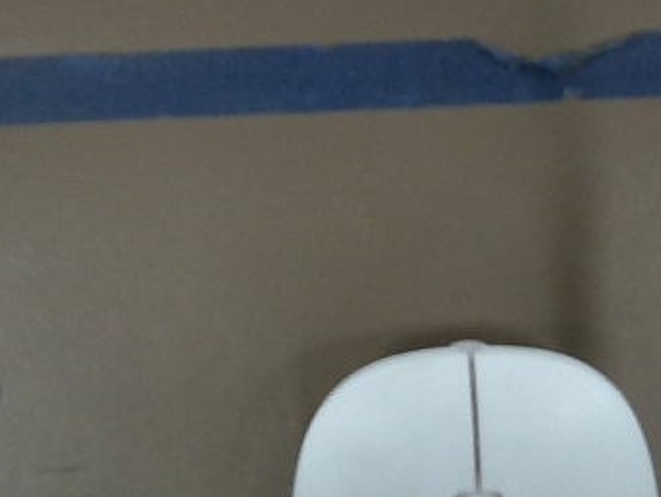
From the camera, how far is the spot at (53, 260)? Answer: about 0.150 m
how far away is the spot at (160, 90) from the camera in this shot Answer: about 0.144 m
What is the depth value of the spot at (398, 330)? Answer: about 0.148 m
What's the z-distance of the spot at (293, 388) from the camera? Answer: about 0.150 m
How far from the camera would you say the spot at (4, 125) is? Answer: about 0.147 m
Let me know the depth of the spot at (192, 322). Answer: about 0.150 m
So how far away from us is the spot at (560, 2) in this picture? Answer: about 0.138 m
